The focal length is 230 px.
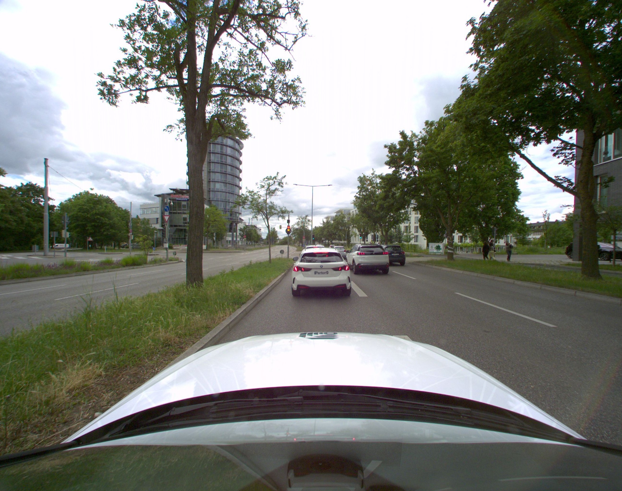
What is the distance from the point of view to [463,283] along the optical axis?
900 cm

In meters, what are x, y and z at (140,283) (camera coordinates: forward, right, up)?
(10.07, -7.56, -1.66)

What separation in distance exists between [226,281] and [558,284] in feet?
34.7

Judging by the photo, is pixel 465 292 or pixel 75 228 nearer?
pixel 465 292

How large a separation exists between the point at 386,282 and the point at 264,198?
9770mm

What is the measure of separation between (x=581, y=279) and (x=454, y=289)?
3.88m

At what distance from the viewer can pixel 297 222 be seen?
79.4 m

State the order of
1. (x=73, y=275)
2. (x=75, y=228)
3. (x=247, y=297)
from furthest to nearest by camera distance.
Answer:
(x=75, y=228) → (x=73, y=275) → (x=247, y=297)

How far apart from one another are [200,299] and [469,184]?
16.9 metres

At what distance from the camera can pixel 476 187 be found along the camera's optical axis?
1490 centimetres

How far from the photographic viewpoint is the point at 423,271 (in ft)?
41.6

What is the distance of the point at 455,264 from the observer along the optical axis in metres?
13.8

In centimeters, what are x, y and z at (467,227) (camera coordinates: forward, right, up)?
(3189, 2080, 221)

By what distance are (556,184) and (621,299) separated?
17.2ft

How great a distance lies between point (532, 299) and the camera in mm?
6253

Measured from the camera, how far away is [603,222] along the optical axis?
43.8 feet

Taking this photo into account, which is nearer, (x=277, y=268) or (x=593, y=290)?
(x=593, y=290)

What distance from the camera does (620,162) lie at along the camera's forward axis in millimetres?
15116

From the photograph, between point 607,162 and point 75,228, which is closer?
point 607,162

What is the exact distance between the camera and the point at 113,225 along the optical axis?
1918 inches

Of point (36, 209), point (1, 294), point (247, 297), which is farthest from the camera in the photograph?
point (36, 209)

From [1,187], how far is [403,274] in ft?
117

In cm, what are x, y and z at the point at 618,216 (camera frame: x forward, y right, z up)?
(1266, 1651, 149)
